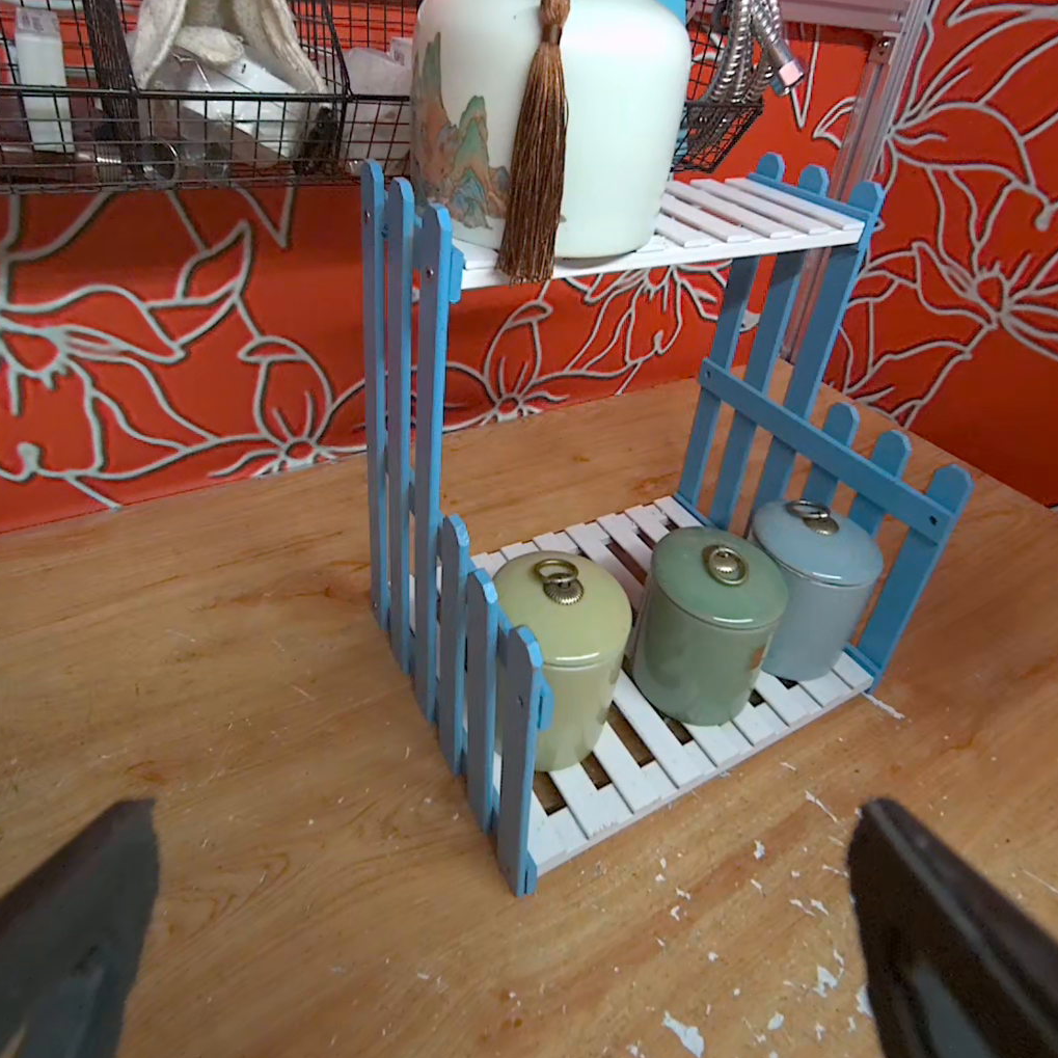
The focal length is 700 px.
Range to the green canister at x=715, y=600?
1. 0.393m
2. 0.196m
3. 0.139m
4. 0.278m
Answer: 1
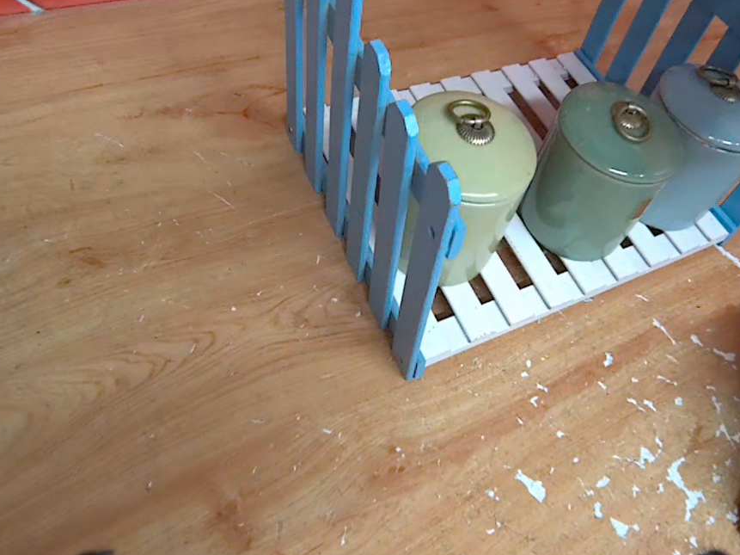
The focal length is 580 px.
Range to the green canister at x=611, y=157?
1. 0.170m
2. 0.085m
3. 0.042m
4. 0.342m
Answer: 4
